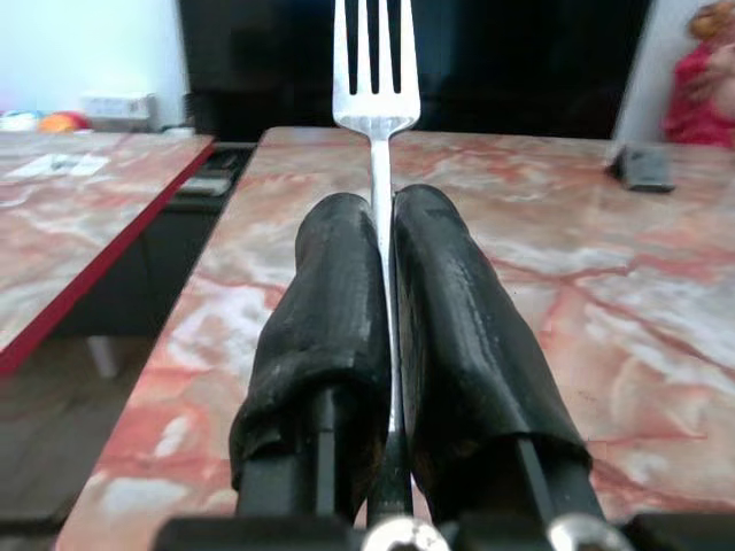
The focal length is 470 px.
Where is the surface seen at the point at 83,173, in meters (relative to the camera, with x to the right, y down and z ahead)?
(-0.367, -0.125, 0.610)

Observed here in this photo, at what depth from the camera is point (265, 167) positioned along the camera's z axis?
0.622 meters

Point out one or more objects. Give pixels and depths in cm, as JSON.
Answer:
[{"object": "fork", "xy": [377, 108], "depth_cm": 12.0}]

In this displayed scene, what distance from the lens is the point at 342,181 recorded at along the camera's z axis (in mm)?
585

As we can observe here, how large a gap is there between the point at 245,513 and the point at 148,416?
0.693 ft

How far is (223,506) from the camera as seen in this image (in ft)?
0.660

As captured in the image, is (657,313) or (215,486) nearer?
(215,486)

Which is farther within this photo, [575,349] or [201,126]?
[201,126]

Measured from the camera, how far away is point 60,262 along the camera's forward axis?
15.74 inches

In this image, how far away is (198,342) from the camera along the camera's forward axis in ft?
0.975

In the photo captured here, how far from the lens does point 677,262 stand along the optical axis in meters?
0.431

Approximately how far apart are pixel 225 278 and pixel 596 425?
276 millimetres

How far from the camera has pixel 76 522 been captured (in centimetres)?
19.3

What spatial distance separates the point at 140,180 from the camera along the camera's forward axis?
59.9 centimetres

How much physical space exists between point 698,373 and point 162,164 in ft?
2.174

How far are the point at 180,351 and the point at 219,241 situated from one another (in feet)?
0.502

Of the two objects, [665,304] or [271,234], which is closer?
[665,304]

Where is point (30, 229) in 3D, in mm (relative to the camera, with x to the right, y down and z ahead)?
(-325, -38, 454)
